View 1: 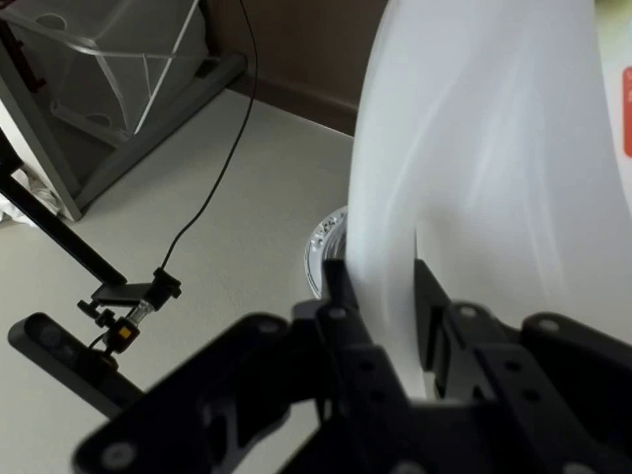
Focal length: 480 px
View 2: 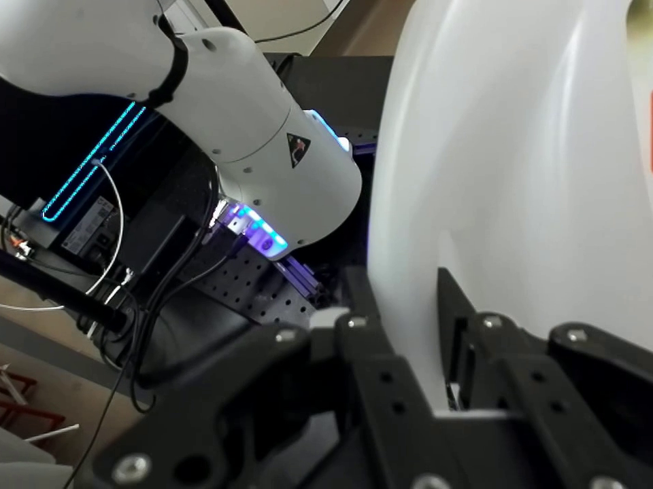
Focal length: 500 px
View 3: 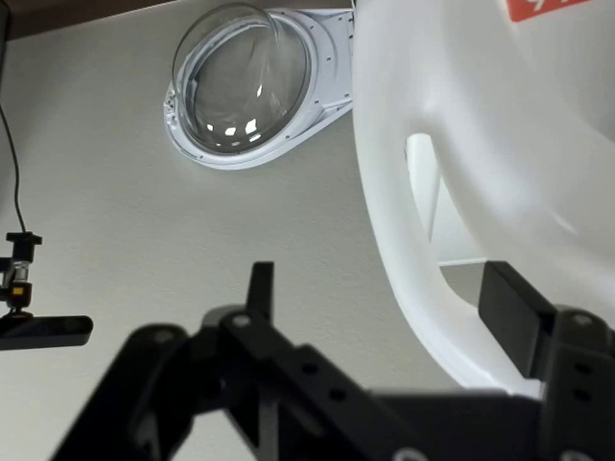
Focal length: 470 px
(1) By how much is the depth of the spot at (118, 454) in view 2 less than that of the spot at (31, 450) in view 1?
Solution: 0.956 metres
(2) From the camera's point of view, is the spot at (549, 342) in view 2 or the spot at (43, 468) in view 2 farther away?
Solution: the spot at (43, 468) in view 2
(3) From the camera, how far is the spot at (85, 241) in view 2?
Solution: 0.794 metres
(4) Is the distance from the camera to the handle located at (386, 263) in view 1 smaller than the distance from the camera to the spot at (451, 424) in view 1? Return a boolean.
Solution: false
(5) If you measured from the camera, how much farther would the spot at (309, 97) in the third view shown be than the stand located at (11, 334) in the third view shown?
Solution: 0.614 metres
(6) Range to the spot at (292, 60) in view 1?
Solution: 1.743 metres
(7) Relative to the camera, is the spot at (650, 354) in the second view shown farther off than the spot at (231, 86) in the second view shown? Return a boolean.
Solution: false
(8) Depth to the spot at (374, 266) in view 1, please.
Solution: 0.154 metres
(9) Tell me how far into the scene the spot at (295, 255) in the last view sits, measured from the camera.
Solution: 1.195 metres
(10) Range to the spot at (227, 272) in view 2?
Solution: 0.663 metres
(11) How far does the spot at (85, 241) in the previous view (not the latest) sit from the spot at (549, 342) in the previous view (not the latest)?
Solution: 0.805 metres
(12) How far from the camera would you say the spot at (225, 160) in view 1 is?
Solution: 1.607 metres
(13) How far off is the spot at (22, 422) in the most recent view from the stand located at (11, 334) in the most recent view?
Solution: 0.915 metres
